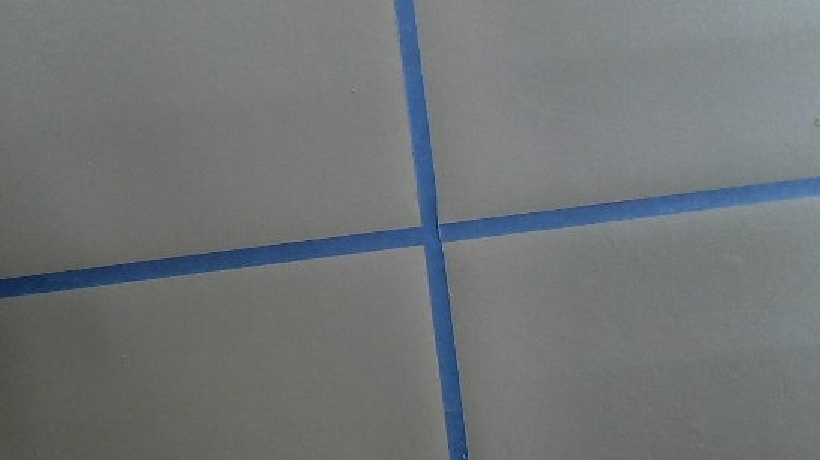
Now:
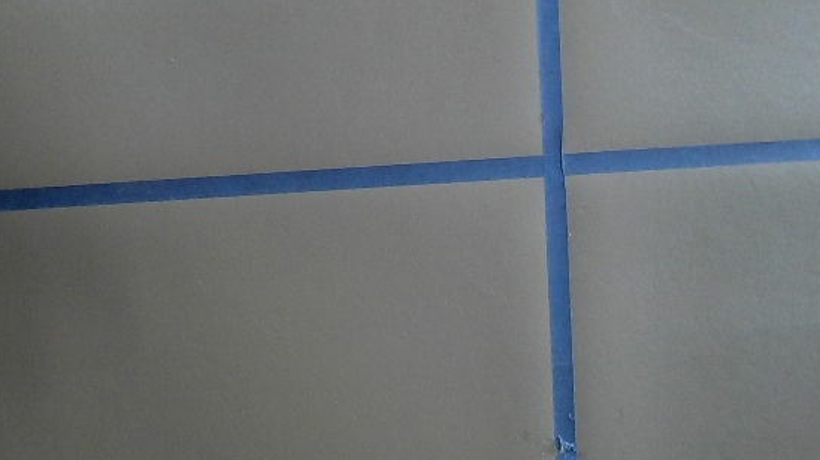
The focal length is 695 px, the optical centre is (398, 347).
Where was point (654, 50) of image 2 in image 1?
[513, 128]
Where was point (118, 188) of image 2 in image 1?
[49, 279]
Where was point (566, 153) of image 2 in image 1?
[441, 223]
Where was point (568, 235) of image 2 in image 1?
[449, 295]
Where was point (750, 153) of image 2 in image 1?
[605, 212]
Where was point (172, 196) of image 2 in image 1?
[97, 282]
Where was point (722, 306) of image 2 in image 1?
[592, 350]
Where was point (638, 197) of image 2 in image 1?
[509, 258]
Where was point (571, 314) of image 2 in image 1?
[457, 365]
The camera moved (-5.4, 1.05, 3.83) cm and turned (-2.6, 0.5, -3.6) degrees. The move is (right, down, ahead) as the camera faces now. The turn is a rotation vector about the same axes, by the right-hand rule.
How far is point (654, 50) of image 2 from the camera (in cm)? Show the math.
Same point in image 1: (513, 128)
Lens distortion: small
Corrected for the turn = (513, 128) rotated by (2.6, -0.5, 3.6) degrees = (523, 101)
Parallax in x = 523 - 654 = -131 px
Pixels from centre = 523 - 398 = 125 px
Depth = (focal length × move right - pixels from centre × move ahead) / parallax = (695 × (-5.4) - 125 × 3.83) / (-131) = (-3753 - 478.75) / (-131) = -4231.75 / (-131) = 32.3 cm
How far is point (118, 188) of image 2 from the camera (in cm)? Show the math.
Same point in image 1: (49, 279)
Lens distortion: small
Corrected for the turn = (49, 279) rotated by (2.6, -0.5, 3.6) degrees = (45, 224)
Parallax in x = 45 - 118 = -73 px
Pixels from centre = 45 - 398 = -353 px
Depth = (focal length × move right - pixels from centre × move ahead) / parallax = (695 × (-5.4) - (-353) × 3.83) / (-73) = (-3753 - (-1351.99)) / (-73) = -2401.01 / (-73) = 32.9 cm
